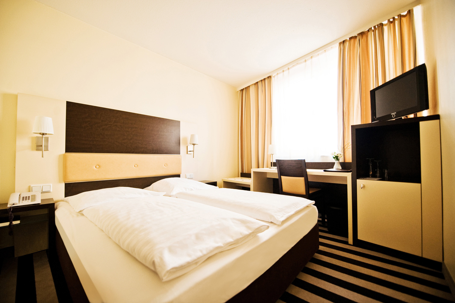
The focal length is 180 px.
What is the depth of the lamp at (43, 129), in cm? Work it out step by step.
Edges: (49, 117), (41, 156)
Actual size across the view ≈ 39.7 cm
Size in the image = √((49 - 41)² + (156 - 117)²) = 40 px
Distance from the camera = focal length · actual size / size in the image = 180 · 39.7 / 40 = 178.7 cm
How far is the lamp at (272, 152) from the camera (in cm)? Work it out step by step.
Edges: (271, 144), (272, 168)
Actual size across the view ≈ 41.8 cm
Size in the image = √((272 - 271)² + (168 - 144)²) = 24 px
Distance from the camera = focal length · actual size / size in the image = 180 · 41.8 / 24 = 313.5 cm
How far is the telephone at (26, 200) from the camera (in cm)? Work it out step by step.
Edges: (9, 200), (40, 196)
Actual size across the view ≈ 29.4 cm
Size in the image = √((40 - 9)² + (200 - 196)²) = 31 px
Distance from the camera = focal length · actual size / size in the image = 180 · 29.4 / 31 = 170.7 cm
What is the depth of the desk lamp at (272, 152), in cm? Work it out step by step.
Edges: (271, 144), (272, 168)
Actual size across the view ≈ 41.7 cm
Size in the image = √((272 - 271)² + (168 - 144)²) = 24 px
Distance from the camera = focal length · actual size / size in the image = 180 · 41.7 / 24 = 312.8 cm
